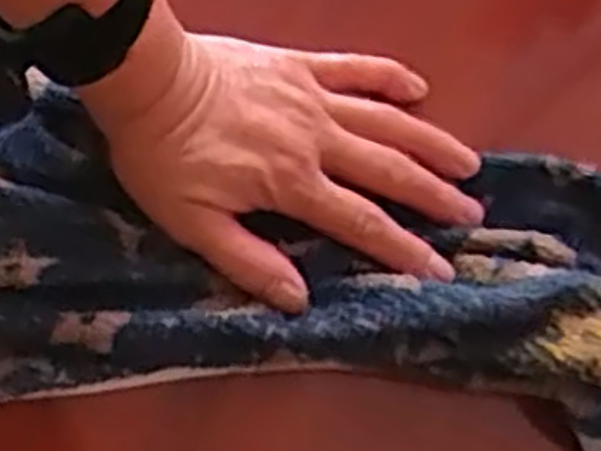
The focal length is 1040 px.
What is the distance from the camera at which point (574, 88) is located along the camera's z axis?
54.4 cm

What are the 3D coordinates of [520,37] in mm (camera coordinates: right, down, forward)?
(103, -92, 533)

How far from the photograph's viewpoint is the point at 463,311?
0.41 metres

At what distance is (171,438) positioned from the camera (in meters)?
0.47

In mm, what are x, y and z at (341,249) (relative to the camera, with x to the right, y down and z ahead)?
(14, 9, 422)

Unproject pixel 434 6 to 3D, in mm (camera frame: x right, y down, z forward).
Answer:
(64, -109, 534)

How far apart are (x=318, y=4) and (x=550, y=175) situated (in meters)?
0.16

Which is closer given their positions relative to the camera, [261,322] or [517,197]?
[261,322]

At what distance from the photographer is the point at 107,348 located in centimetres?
39.2

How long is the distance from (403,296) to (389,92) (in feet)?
0.29

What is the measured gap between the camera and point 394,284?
0.42 meters

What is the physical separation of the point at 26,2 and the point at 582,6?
0.28 meters

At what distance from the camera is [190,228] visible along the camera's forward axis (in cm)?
40.6

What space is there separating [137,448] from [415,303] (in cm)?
15.2

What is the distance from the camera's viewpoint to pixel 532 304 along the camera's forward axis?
41.5cm

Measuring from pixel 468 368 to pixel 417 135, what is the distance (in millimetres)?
94

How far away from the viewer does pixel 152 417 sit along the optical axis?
1.556 feet

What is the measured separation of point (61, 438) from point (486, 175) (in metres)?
0.22

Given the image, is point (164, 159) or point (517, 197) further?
point (517, 197)

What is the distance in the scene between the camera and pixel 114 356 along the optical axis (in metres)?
0.40
